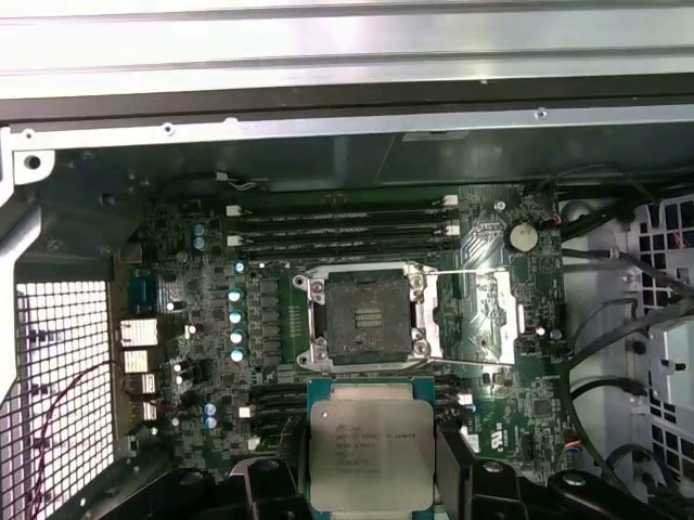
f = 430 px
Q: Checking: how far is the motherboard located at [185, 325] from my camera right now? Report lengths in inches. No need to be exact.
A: 12
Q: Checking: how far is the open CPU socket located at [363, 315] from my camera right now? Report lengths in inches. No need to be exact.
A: 12
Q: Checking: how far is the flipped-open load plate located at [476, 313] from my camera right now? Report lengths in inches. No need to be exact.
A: 12
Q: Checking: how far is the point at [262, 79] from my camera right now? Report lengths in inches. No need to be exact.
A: 13
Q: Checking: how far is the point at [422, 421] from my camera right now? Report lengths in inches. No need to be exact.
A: 6
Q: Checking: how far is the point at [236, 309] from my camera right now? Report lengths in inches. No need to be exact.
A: 12
